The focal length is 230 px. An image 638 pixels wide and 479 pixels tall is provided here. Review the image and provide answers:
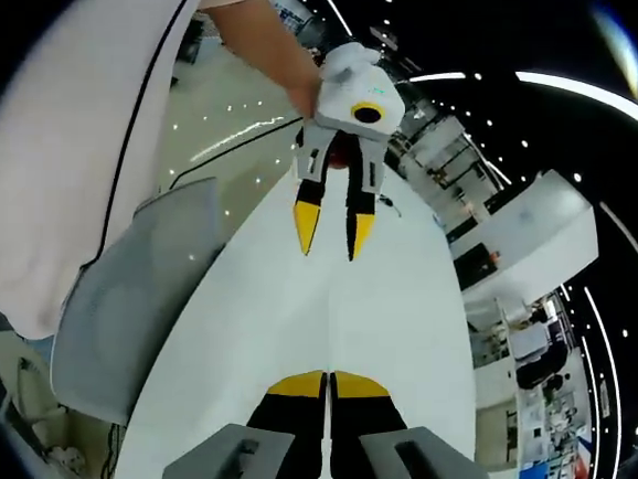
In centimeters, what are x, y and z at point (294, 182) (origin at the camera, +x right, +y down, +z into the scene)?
(-8.6, -19.6, 78.5)

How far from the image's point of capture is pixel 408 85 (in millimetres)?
4519

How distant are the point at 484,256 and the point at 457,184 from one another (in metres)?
3.801

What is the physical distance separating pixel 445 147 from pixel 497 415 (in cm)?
583.0

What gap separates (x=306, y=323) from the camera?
0.492m

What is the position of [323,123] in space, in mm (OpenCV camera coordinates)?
(4, -110, 201)

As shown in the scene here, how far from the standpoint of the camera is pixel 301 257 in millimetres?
602

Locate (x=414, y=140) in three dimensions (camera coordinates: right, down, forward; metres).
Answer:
(2.406, -2.590, 5.263)

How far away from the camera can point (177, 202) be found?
0.330 m

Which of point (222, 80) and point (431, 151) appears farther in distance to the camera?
point (431, 151)

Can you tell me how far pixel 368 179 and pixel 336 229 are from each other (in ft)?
1.795

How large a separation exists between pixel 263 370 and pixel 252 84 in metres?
4.778

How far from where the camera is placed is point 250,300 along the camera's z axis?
1.470 ft

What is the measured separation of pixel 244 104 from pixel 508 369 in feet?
15.271

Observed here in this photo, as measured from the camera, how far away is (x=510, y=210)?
2.469 meters

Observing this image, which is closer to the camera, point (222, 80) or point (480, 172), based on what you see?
point (222, 80)

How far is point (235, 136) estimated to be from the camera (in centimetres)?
241.8

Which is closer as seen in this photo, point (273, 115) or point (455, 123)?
point (273, 115)

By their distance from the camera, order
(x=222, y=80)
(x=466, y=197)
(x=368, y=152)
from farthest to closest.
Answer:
(x=466, y=197), (x=222, y=80), (x=368, y=152)

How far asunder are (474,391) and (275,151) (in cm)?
297.9

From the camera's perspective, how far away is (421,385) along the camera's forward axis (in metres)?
0.576

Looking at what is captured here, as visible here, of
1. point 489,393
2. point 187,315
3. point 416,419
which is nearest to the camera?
point 187,315

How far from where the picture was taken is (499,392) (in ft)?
4.396
